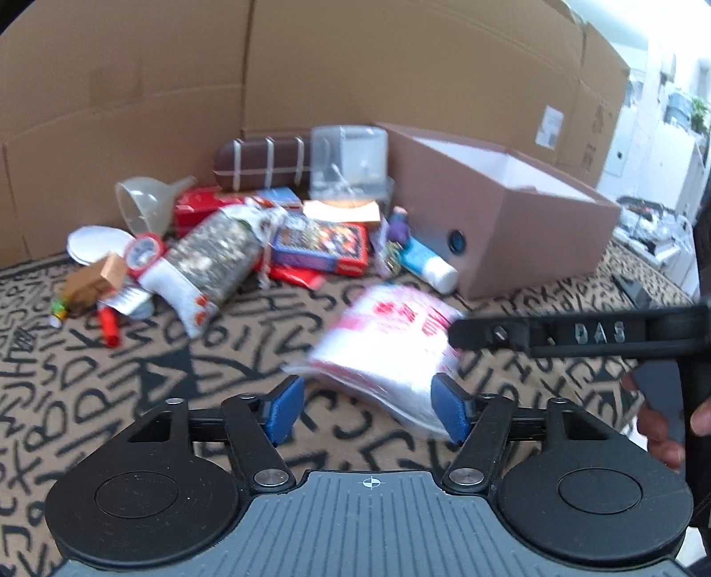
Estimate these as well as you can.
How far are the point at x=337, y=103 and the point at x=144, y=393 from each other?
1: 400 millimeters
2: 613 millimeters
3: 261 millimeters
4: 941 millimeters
1
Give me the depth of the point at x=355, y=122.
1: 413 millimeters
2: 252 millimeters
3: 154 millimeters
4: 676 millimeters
1
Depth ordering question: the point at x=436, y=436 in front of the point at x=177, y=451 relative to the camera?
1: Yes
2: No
2
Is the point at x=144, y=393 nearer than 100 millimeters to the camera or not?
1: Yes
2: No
2
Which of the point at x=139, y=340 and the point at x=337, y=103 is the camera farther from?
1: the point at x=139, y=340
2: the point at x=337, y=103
2
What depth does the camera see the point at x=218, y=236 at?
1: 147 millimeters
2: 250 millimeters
2
